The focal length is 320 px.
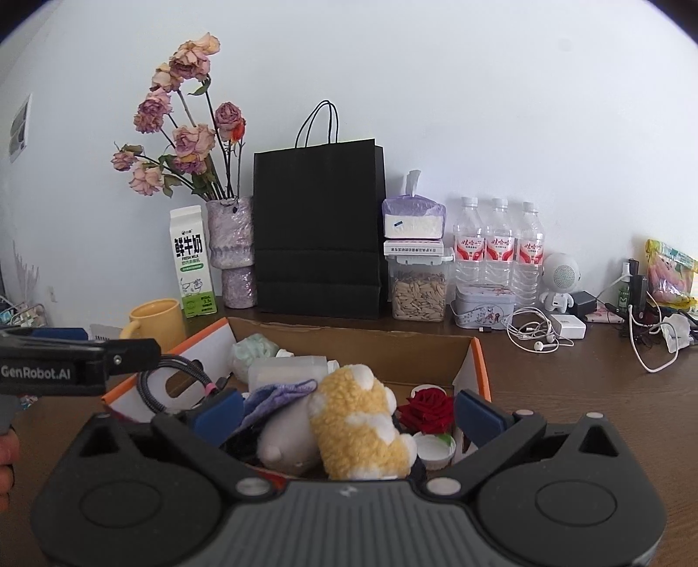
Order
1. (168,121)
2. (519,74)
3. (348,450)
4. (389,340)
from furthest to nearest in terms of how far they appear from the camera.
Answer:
(168,121) > (519,74) > (389,340) > (348,450)

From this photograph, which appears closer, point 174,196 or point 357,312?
point 357,312

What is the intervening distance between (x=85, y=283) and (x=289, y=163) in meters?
1.057

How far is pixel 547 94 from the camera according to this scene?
461mm

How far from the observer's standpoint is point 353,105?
1.891ft

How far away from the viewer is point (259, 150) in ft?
2.150

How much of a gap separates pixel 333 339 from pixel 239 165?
0.482 m

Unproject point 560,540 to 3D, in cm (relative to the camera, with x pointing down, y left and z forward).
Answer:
(3.7, -3.5, 3.5)

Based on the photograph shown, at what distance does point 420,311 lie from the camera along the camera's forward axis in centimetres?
57.6

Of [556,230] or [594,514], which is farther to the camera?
[556,230]

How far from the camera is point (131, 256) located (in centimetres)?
86.2

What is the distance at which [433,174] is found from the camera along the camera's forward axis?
0.591m

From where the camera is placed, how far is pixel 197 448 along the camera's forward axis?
0.217 ft

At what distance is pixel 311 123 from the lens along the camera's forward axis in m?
0.599

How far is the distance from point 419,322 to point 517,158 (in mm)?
392

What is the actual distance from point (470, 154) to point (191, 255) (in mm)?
603

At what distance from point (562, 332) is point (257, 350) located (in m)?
0.484

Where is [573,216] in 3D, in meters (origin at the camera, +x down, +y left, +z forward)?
(-0.207, -0.465, 0.539)

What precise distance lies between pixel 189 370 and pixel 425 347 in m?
0.267

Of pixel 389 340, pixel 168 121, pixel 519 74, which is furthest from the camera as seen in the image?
pixel 168 121

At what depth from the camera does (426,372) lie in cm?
37.5

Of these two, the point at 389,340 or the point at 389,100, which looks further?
the point at 389,100

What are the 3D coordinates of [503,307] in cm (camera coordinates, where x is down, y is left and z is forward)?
(-1.4, -26.7, 52.4)
